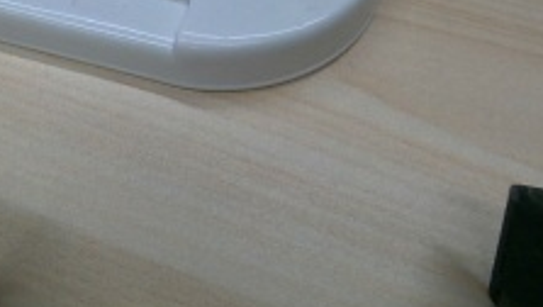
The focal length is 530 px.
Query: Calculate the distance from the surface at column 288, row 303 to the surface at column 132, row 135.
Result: approx. 5 centimetres
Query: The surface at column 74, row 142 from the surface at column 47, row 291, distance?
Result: approx. 3 centimetres
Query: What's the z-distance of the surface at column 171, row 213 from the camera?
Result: approx. 10 centimetres
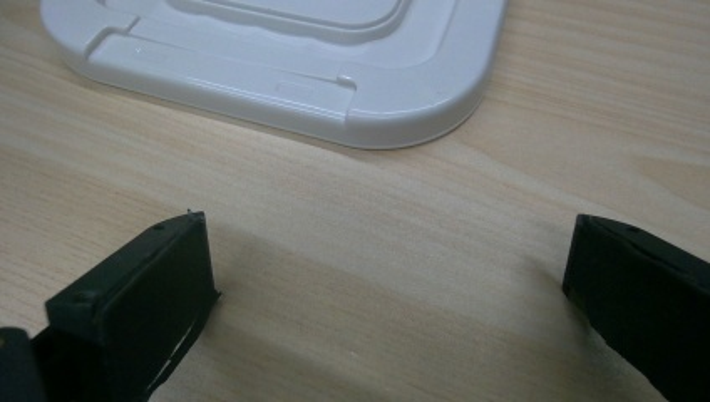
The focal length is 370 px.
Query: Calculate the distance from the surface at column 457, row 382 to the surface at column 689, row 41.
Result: approx. 16 centimetres
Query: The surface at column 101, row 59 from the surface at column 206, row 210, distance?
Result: approx. 7 centimetres
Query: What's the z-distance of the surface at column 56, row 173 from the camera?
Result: approx. 11 centimetres
